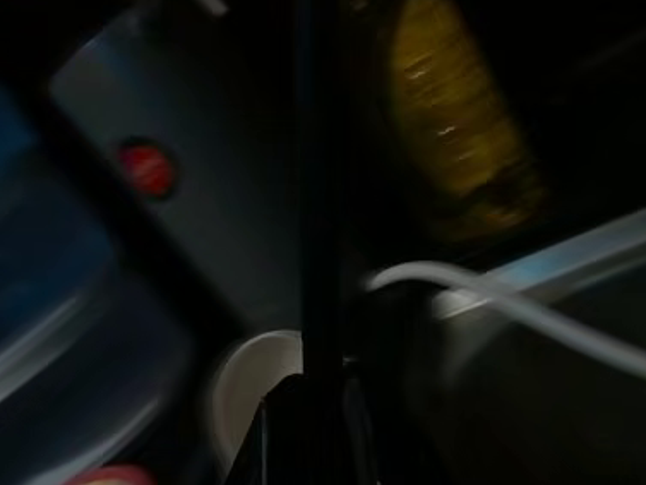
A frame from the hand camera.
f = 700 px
What's the depth of the spot at pixel x=521, y=124 in this frame? Give it in millimeters. Answer: about 447 mm
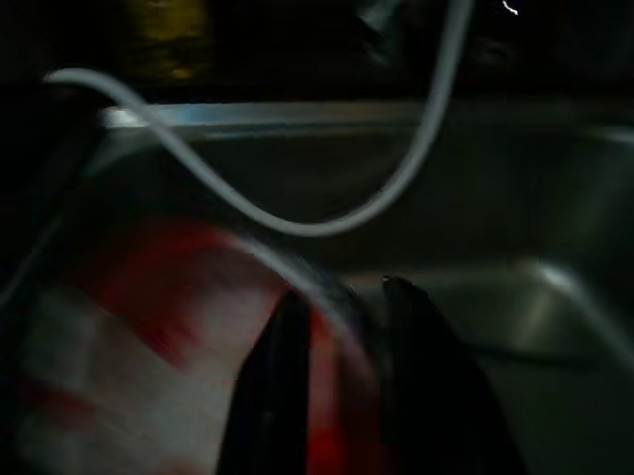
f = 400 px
What's the depth of the spot at pixel x=100, y=370 in this frame? Give it in millimeters. Answer: about 141 mm
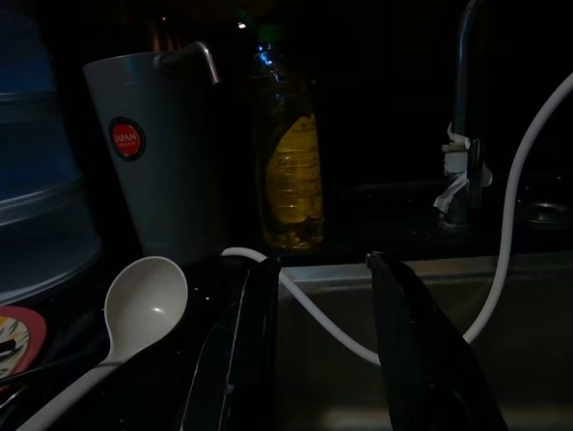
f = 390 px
What's the depth of the spot at pixel x=406, y=376 in this frame? Give it in millimeters. Answer: about 73 mm
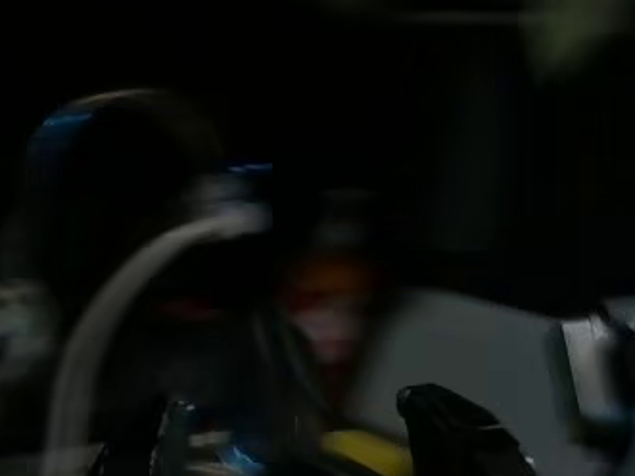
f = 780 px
What's the depth of the spot at pixel x=474, y=448 in this frame? Give it in millimeters. Answer: about 89 mm
